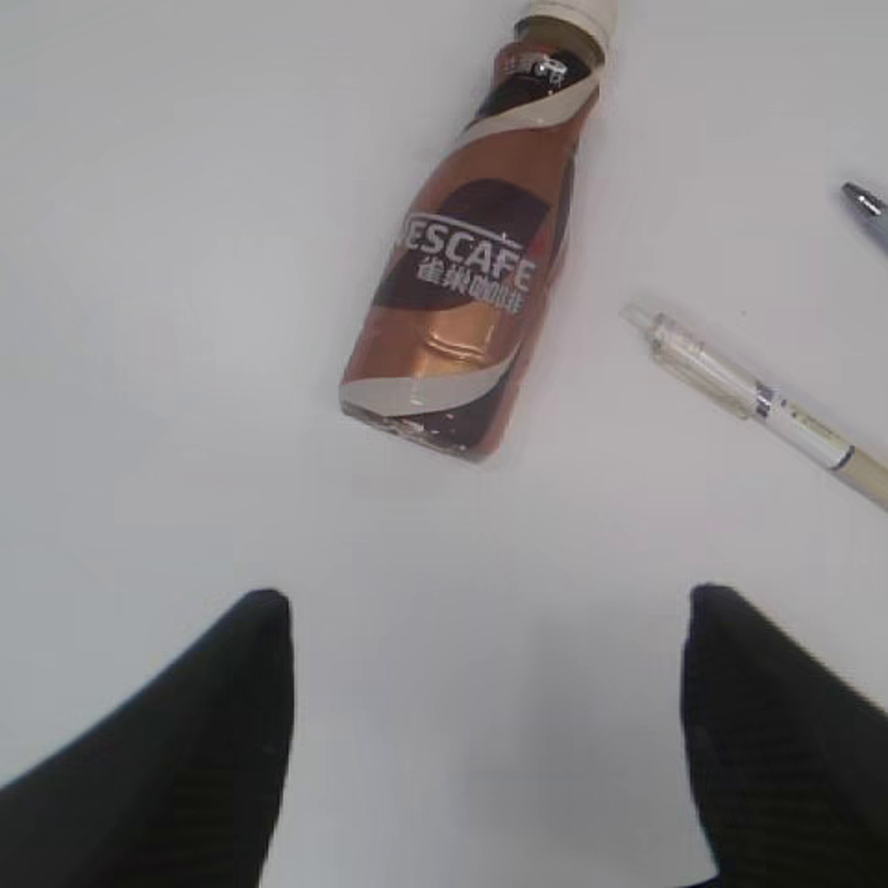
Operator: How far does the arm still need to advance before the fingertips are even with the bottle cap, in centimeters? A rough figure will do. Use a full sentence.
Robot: Counting only the direction the gripper points, the bottle cap is ahead of the jaw tips by 24 centimeters.
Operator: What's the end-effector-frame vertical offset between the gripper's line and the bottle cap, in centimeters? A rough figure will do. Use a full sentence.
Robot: Looking through the wrist camera, the vertical separation between the gripper's forward line and the bottle cap is 8 centimeters up.
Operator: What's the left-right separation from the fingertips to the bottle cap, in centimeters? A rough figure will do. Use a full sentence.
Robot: In the left-right direction, the bottle cap is displaced from the claw by 4 centimeters right.
